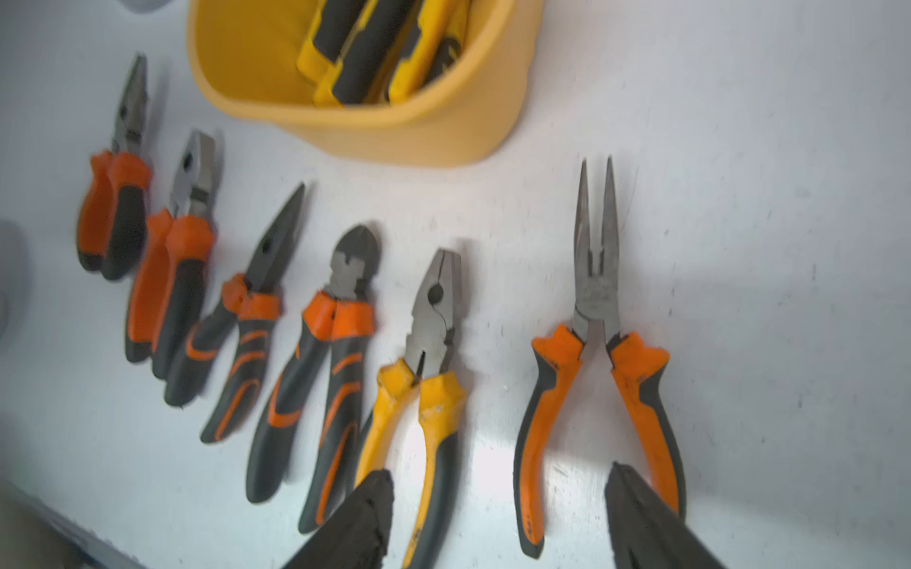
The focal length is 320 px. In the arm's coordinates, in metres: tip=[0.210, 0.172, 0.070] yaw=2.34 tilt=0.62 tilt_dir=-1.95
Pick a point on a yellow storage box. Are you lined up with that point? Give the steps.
Yellow storage box: at (245, 38)
Going straight down, the gripper lands at: (519, 415)
Offset right in the picture ~ -0.139 m
Offset up in the picture ~ 0.184 m
Picture right, in the arm's axes = (cos(yaw), sin(yaw)) = (cos(2.34), sin(2.34)) = (-0.696, 0.718)
Picture up, in the arm's axes = (-sin(yaw), cos(yaw)) = (-0.718, -0.696)
Move = offset right * picture right + offset up * picture up = -0.139 * (-0.696, 0.718) + 0.184 * (-0.718, -0.696) = (-0.035, -0.228) m
New position = tip + move = (0.210, 0.172) + (-0.035, -0.228) = (0.175, -0.056) m
Length of the move = sqrt((-0.035)**2 + (-0.228)**2) = 0.231 m
Lined up (within 0.02 m)? 0.231 >= 0.02, so no
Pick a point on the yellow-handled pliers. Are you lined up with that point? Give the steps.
Yellow-handled pliers: at (419, 372)
Going straight down, the gripper lands at: (519, 415)
Offset right in the picture ~ -0.049 m
Offset up in the picture ~ 0.020 m
Picture right, in the arm's axes = (cos(yaw), sin(yaw)) = (cos(2.34), sin(2.34)) = (-0.696, 0.718)
Picture up, in the arm's axes = (-sin(yaw), cos(yaw)) = (-0.718, -0.696)
Move = offset right * picture right + offset up * picture up = -0.049 * (-0.696, 0.718) + 0.020 * (-0.718, -0.696) = (0.020, -0.049) m
New position = tip + move = (0.210, 0.172) + (0.020, -0.049) = (0.230, 0.123) m
Length of the move = sqrt(0.020**2 + (-0.049)**2) = 0.053 m
Lined up (within 0.02 m)? 0.053 >= 0.02, so no
